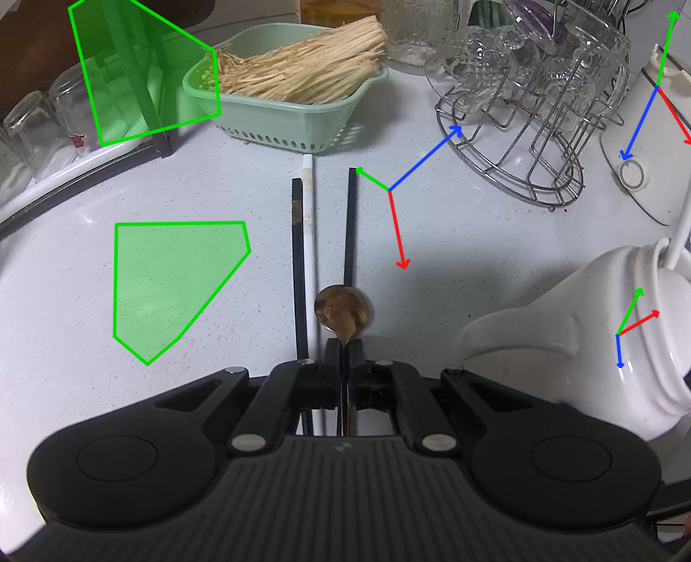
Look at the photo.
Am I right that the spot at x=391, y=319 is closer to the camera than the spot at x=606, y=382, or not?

no

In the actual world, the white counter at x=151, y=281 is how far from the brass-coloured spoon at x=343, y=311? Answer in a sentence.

The 3D distance between the white counter at x=151, y=281 and the brass-coloured spoon at x=343, y=311 comes to 12.7 centimeters.

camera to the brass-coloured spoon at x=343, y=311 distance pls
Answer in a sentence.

The range from the camera to the brass-coloured spoon at x=343, y=311 is 17.7 centimeters.

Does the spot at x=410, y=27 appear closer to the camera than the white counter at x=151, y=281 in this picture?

no

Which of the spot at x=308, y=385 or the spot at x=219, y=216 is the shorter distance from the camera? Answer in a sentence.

Of the spot at x=308, y=385 and the spot at x=219, y=216, the lower depth value goes to the spot at x=308, y=385.

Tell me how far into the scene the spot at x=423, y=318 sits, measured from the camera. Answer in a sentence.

The scene depth at the spot at x=423, y=318 is 19.0 centimeters.

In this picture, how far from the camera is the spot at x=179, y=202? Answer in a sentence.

In this image, the depth of the spot at x=179, y=202 is roughly 21.3 centimeters.

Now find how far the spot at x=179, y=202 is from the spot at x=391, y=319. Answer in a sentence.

In the real scene, the spot at x=391, y=319 and the spot at x=179, y=202 are separated by 17.0 centimeters, point to point.

